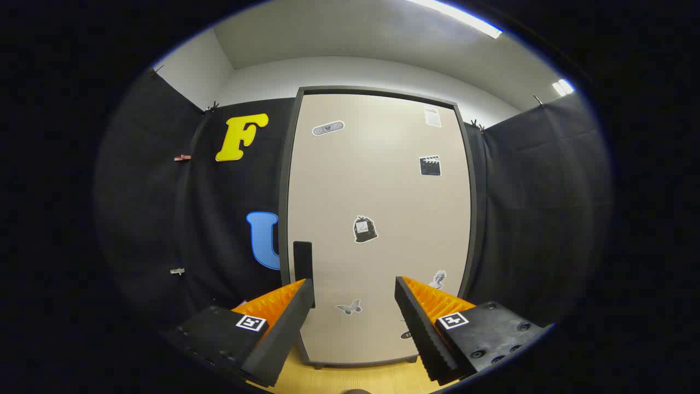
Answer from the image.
Operator: In this photo, does the shoe cabinet at column 377, row 180 lie less than 44 centimeters from the point the shot was taken from? Yes or no?
Robot: yes
Operator: In this photo, does the dark upright handle at column 303, row 261 lie less than 10 centimeters from the point the shot was taken from? Yes or no?
Robot: no
Operator: In this photo, does pixel column 293, row 192 lie less than 17 centimeters from the point the shot was taken from? Yes or no?
Robot: no
Operator: In this photo, does pixel column 239, row 189 lie less than 30 centimeters from the point the shot was taken from? Yes or no?
Robot: no
